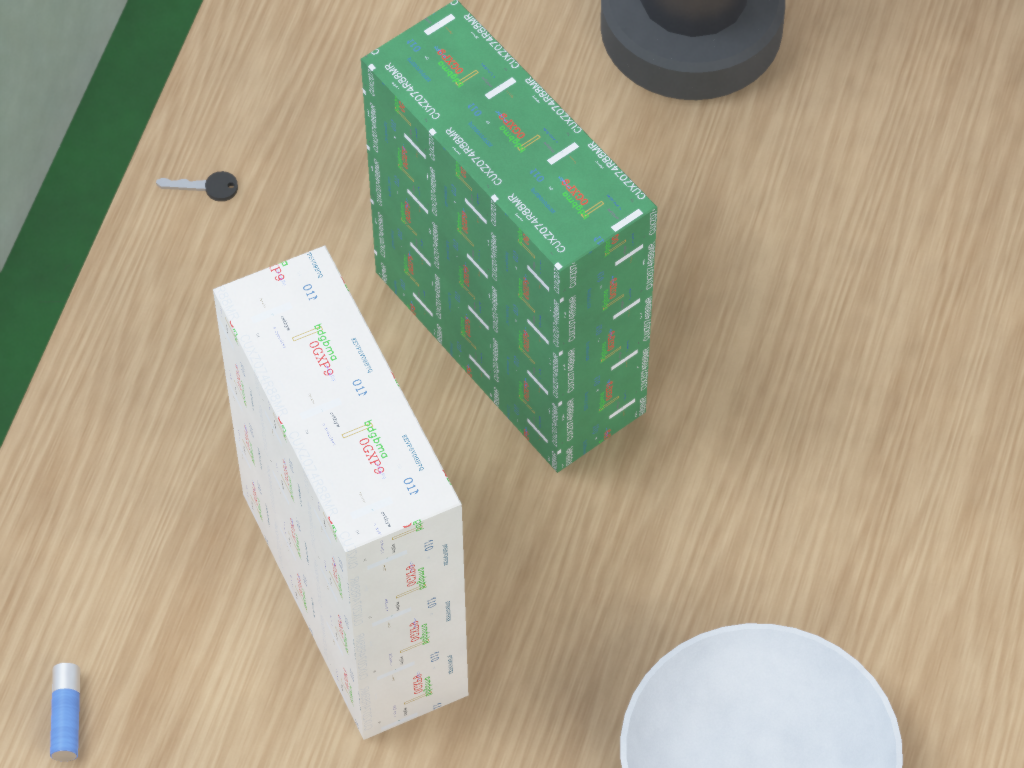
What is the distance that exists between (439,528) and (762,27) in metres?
0.473

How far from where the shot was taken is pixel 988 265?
1.927 meters

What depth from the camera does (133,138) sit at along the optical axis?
2775 mm

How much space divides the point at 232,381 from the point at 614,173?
8.59 inches

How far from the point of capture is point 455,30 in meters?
1.760

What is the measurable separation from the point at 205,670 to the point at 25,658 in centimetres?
9.5

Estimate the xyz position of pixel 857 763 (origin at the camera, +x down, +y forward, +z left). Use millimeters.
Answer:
(193, 1757, -176)

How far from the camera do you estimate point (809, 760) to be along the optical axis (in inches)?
69.62

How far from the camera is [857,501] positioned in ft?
6.070

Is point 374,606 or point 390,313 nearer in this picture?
point 374,606

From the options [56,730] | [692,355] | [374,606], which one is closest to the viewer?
[374,606]

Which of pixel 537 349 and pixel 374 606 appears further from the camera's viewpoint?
pixel 537 349

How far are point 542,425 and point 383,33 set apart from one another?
300mm

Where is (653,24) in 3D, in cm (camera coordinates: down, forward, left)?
(-20.5, 197.0, -8.1)

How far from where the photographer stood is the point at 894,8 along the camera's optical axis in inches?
79.46

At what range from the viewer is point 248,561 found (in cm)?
183.3

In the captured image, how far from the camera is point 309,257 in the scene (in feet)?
5.525

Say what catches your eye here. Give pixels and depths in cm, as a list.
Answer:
- battery (65, 712): 177.3 cm
